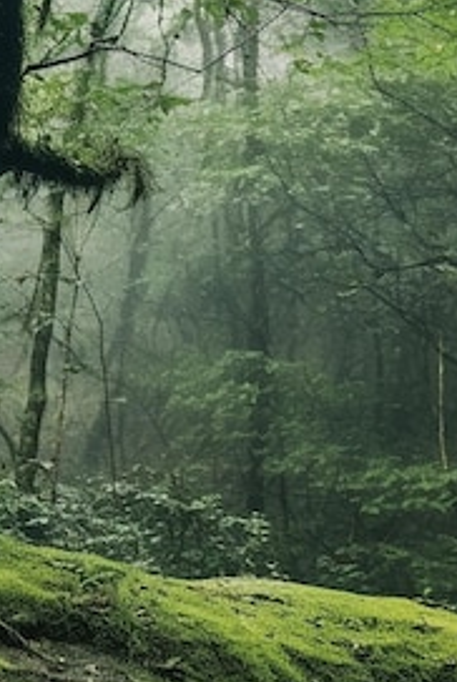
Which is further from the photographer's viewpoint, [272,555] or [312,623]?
[272,555]

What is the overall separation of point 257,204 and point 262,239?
0.70 metres

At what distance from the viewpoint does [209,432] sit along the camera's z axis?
23.1 meters

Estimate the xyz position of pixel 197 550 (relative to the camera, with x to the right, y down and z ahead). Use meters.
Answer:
(-0.36, 2.42, 13.44)

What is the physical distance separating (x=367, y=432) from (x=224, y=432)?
2.70 meters

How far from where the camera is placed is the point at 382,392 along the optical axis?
2167 centimetres

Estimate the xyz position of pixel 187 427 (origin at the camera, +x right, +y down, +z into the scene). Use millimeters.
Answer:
(-852, 1784, 24123)

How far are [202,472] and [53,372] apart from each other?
250 inches

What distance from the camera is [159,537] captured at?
13.3 m

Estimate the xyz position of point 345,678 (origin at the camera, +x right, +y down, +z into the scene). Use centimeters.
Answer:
(75, 217, 750)

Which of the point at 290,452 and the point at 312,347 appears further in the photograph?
the point at 312,347

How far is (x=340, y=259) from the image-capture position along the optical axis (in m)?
21.7

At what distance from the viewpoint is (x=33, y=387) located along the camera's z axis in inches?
546

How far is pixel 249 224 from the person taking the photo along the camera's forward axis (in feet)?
77.0

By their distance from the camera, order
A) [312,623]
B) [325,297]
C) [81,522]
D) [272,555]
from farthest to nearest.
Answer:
[325,297] > [272,555] > [81,522] > [312,623]

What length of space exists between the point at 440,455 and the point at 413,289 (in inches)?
114

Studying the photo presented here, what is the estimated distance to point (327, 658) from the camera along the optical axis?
301 inches

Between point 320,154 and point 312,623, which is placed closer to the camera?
point 312,623

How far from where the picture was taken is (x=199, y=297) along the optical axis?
2609cm

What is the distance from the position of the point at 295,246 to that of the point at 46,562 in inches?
631

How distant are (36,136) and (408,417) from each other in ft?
44.0

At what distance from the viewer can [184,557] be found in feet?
43.6

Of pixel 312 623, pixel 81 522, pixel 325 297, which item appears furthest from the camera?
pixel 325 297
